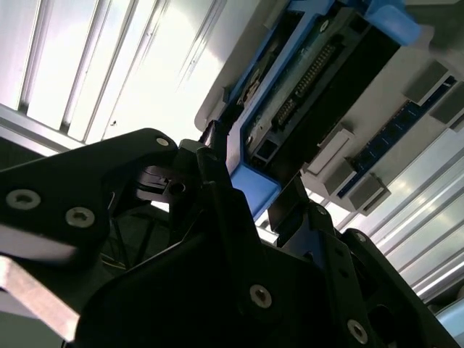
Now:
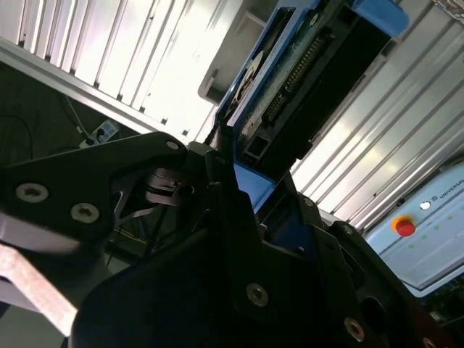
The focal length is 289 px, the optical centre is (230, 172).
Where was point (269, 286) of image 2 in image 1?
on the gripper
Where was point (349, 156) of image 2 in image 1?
[419, 212]
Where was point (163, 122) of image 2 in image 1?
hidden
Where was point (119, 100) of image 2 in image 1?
[65, 133]
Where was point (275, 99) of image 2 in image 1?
moved
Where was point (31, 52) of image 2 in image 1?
out of view
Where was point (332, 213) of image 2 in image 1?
hidden
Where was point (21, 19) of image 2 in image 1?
out of view
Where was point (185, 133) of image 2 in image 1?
hidden
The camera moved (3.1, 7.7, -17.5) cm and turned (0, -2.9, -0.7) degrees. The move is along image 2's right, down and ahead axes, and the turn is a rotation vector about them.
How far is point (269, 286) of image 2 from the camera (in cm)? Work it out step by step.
In image 1: it moves with the camera, so can't triangulate
Estimated depth ≈ 6.8 cm
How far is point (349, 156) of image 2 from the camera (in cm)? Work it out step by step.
In image 1: (419, 212)
Lens distortion: small
Without the rotation = (419, 212) rotated by (0, 2.9, 0.7) degrees = (440, 216)
Shift in x = 440 - 349 = 91 px
Pixels from centre = 440 - 230 = 210 px
Depth = (focal length * move right - pixels from centre * move ahead) / shift = (289 * 3.1 - 210 * (-17.5)) / 91 = (895.9 - (-3675)) / 91 = 4570.9 / 91 = 50.2 cm
